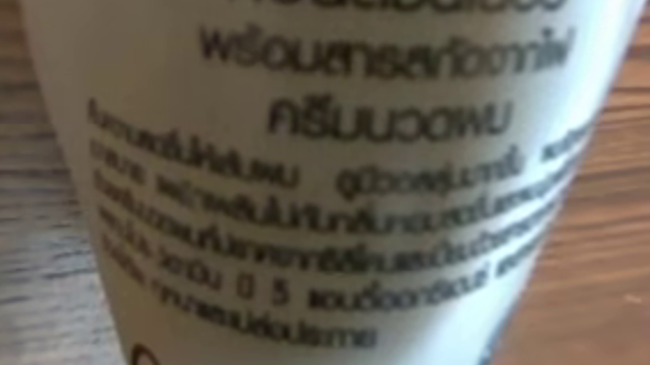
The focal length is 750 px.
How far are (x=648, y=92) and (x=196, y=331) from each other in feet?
0.553

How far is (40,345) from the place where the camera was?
0.178 m

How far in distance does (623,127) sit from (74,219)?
142 mm

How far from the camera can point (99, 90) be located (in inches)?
2.44

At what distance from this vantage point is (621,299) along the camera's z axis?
0.231 m

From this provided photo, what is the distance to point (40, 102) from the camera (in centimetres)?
15.2

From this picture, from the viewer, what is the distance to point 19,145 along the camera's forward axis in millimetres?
155

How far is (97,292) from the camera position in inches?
6.95

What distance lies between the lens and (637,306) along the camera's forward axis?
0.234 metres

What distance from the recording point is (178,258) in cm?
6.4

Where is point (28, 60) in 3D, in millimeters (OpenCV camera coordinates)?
(-61, -25, 147)

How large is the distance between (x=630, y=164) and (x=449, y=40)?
6.74 inches

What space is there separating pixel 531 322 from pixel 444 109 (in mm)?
181

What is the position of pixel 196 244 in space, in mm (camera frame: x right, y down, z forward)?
(-11, 5, 62)

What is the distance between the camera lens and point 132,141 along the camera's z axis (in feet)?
0.203

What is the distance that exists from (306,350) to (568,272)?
17.2 cm

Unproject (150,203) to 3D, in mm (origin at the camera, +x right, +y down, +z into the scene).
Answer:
(-15, 2, 63)
